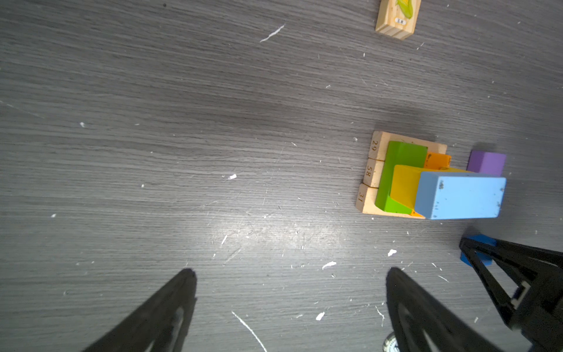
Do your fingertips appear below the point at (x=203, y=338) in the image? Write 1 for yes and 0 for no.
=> 0
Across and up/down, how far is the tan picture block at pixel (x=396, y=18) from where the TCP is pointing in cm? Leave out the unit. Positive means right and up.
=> (+9.3, +11.9)
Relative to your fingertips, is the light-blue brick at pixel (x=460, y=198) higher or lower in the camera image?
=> higher
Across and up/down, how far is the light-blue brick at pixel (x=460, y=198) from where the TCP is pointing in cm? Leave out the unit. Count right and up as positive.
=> (+11.9, +1.0)
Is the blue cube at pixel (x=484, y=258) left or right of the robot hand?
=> right
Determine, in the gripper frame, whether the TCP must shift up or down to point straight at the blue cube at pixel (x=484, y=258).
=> down
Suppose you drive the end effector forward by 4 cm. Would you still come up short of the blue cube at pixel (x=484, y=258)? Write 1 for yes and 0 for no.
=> 1
